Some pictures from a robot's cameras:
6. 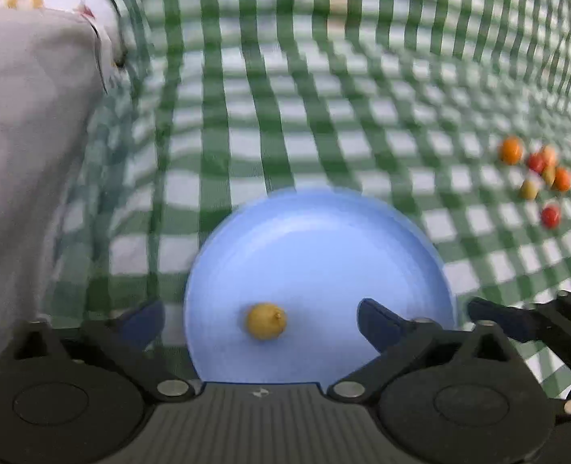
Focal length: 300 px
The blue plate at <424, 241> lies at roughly twenty-three centimetres from the camera.
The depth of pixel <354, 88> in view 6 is thirty-seven centimetres.
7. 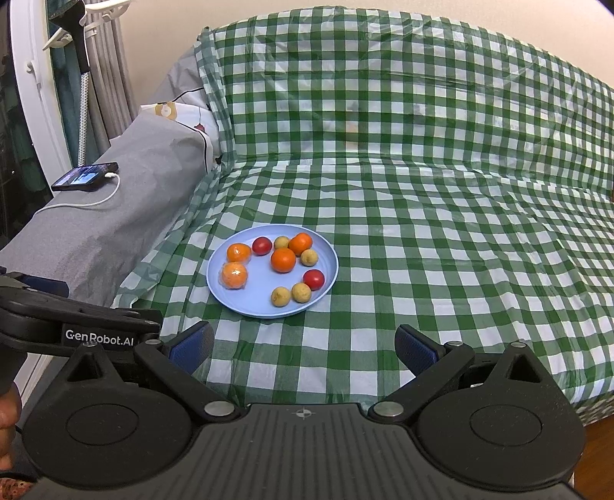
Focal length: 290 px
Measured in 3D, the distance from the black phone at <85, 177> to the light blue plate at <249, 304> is thirty-seven centimetres.
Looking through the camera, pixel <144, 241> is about forty-five centimetres away.
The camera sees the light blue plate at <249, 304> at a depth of thirty-nine centimetres.
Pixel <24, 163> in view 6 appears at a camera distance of seventeen centimetres.
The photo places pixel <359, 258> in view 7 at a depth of forty-six centimetres.
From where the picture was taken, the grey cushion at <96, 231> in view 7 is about thirty-four centimetres away.
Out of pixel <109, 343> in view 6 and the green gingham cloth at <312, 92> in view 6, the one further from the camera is the green gingham cloth at <312, 92> in view 6.
